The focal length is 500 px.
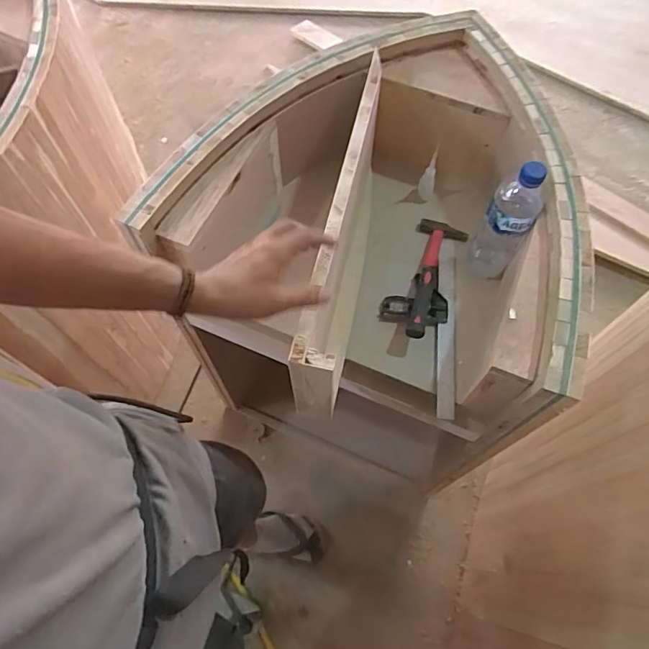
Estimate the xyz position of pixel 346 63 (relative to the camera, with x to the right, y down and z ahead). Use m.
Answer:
(0.035, -0.420, 0.807)

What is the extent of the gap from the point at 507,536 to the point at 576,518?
34.8 cm

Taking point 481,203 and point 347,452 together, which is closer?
point 481,203

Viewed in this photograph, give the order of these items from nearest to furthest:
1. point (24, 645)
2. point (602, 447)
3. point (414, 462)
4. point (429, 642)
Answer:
point (24, 645), point (602, 447), point (429, 642), point (414, 462)

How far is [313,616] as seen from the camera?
4.175 ft

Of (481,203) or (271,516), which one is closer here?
(481,203)

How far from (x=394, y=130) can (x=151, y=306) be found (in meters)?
0.612

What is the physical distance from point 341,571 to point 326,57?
120.2 cm

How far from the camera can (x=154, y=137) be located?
2123mm

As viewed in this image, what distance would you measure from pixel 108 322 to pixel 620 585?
1.042 m

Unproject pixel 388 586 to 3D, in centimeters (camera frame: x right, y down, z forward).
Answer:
(16.5, 67.9, 130.1)

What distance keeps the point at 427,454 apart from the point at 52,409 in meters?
1.194

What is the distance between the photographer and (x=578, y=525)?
0.753m

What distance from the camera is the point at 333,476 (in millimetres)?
1426

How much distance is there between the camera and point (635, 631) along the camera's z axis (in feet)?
1.725

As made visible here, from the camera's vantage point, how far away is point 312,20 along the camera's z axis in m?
2.361

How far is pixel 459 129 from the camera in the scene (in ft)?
2.748

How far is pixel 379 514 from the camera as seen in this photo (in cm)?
138.2

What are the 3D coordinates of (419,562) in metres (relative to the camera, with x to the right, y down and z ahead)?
(0.251, 0.626, 1.320)

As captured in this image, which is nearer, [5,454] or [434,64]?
[5,454]

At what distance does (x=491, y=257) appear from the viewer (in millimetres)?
836

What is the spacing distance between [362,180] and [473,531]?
0.987 m

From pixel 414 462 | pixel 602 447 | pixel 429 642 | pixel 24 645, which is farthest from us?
pixel 414 462
